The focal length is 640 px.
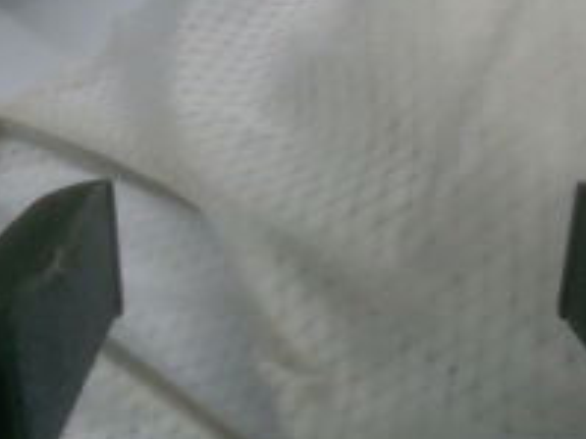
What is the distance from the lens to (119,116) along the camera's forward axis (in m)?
0.258

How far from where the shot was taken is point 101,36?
0.297m

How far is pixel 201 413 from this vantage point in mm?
189

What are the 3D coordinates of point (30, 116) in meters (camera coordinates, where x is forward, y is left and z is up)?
(0.258, 0.107, 0.042)

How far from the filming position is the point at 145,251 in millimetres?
223

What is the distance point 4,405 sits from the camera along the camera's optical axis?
0.222ft

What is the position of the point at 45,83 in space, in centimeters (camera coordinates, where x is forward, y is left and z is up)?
(27.0, 10.6, 5.8)

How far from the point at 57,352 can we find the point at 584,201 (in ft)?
0.253

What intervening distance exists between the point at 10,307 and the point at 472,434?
114mm

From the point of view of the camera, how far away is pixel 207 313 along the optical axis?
0.209m

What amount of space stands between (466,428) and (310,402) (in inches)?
1.43

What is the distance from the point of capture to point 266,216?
0.171 meters

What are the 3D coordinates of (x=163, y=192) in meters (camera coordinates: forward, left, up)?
(0.237, 0.048, 0.010)

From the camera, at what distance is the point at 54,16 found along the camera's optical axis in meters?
0.307

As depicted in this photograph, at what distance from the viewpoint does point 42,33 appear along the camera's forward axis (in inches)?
11.76

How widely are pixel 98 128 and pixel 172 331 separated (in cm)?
9.6

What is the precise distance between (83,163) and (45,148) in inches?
0.71
